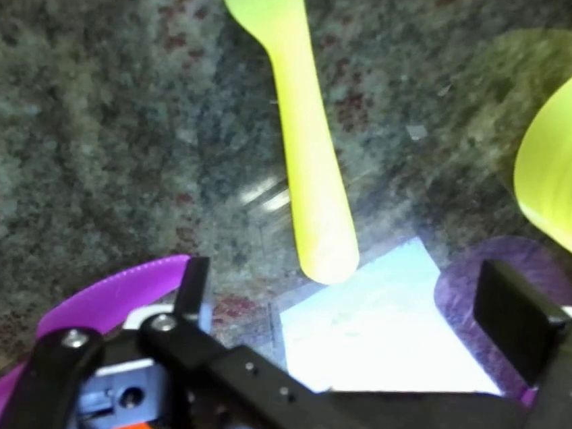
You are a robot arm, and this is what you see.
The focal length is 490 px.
The 3D distance between the point at (430, 419) and the yellow knife @ (313, 149) comes to 0.10 m.
The 3D distance between the point at (361, 316) and the purple knife @ (111, 294) comes to 0.10 m.
The 3D distance between the point at (458, 213) and the point at (544, 301) comes to 0.06 m.
The 3D distance between the point at (229, 164) and the point at (159, 126) comes to 0.03 m.
Of the yellow knife @ (313, 149) and the point at (266, 299), the more distant from the viewpoint is the point at (266, 299).
